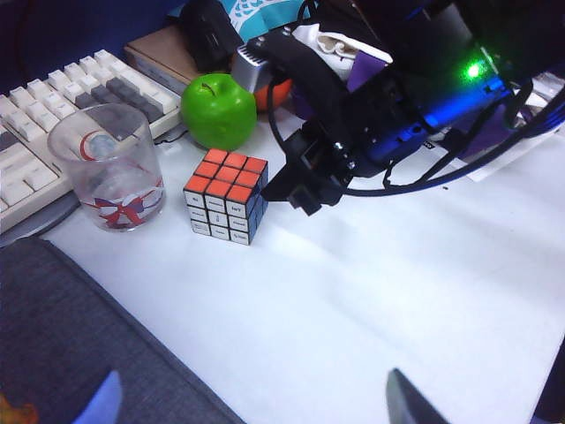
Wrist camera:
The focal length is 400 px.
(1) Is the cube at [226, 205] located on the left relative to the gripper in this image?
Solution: yep
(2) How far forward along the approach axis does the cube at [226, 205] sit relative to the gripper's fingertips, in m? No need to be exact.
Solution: 0.23 m
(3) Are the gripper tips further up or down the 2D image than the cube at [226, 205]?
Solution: down
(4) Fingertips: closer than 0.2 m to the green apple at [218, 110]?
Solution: nope
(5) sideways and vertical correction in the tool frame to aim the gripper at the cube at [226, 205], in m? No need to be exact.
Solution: 0.05 m left / 0.08 m down
